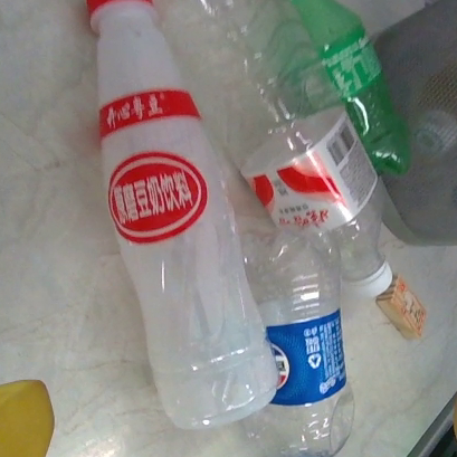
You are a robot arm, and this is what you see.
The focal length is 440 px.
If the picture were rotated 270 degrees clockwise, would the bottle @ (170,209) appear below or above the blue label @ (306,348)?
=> below
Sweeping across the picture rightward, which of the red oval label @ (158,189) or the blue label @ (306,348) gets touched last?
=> the blue label
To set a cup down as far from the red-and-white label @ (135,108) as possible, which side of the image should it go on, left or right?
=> right
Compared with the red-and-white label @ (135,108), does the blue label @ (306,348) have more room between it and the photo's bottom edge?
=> no
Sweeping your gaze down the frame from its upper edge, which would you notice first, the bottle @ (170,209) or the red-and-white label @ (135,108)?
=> the red-and-white label
